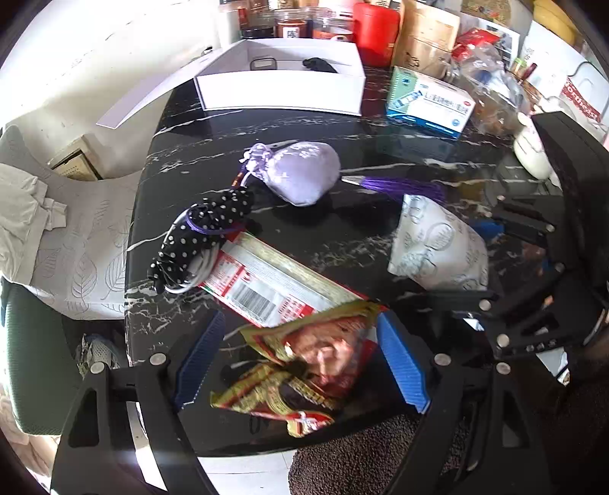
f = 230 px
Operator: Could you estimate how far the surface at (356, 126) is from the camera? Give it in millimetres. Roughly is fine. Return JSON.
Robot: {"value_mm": 267}
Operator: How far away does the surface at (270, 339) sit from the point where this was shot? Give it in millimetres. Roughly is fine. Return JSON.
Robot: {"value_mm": 123}
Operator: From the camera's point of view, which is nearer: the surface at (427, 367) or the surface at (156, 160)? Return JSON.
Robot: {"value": "surface at (427, 367)"}
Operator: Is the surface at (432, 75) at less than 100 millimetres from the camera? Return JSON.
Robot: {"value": false}
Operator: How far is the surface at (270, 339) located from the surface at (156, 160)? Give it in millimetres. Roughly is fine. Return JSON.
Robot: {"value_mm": 257}
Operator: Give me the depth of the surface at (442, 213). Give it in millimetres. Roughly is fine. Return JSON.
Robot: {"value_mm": 148}
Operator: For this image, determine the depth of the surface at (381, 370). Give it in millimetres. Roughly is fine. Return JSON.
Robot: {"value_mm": 145}
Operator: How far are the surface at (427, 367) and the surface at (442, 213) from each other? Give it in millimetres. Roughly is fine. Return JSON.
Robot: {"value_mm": 118}
